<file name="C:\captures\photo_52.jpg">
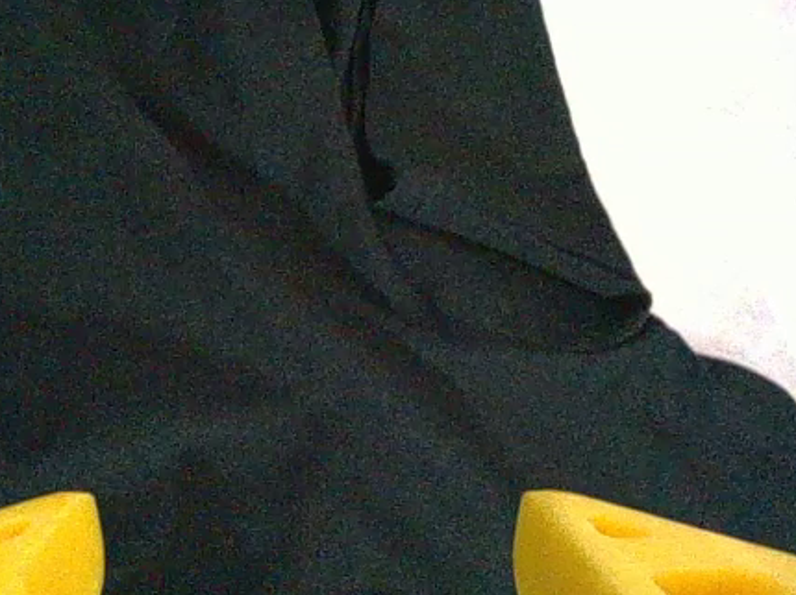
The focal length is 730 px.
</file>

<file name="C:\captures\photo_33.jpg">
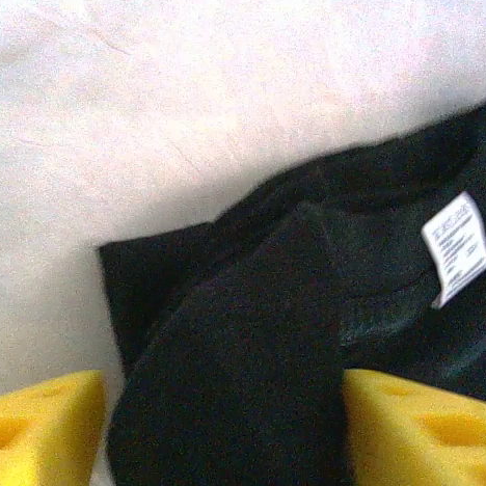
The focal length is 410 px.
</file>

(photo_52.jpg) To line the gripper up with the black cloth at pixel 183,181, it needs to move 2.9 centimeters left.
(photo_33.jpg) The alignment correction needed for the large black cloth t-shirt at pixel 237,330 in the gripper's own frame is 0.3 centimeters right and 2.1 centimeters up.
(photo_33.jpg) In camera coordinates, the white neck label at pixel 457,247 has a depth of 12.3 centimeters.
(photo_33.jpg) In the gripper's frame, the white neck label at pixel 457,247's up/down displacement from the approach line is 1.6 centimeters up.
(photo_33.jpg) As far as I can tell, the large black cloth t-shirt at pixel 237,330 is 8.0 centimeters from the camera.
